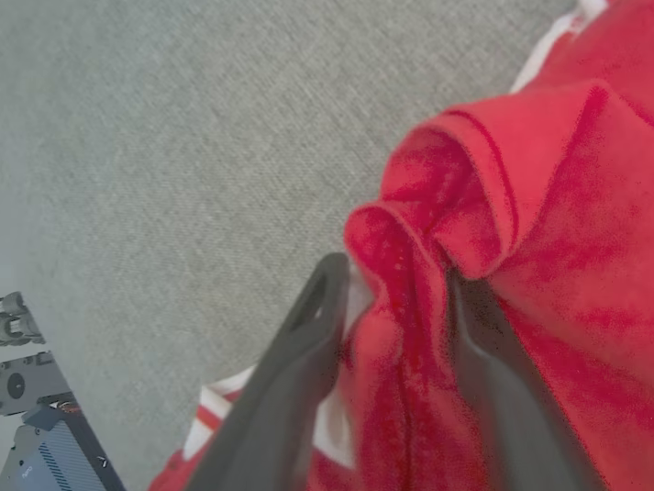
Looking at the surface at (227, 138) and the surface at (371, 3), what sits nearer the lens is the surface at (371, 3).
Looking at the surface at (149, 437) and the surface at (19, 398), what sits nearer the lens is the surface at (149, 437).
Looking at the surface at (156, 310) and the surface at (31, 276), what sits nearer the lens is the surface at (156, 310).
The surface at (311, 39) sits 13.3 cm from the camera.
